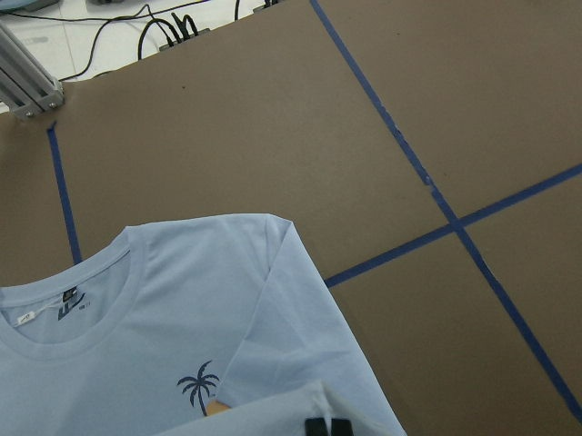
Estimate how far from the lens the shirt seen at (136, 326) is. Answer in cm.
around 43.9 cm
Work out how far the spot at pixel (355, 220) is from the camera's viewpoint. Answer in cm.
around 45.9 cm
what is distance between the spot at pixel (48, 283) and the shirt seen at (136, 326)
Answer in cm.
around 12.1 cm
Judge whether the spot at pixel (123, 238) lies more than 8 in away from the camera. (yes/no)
yes
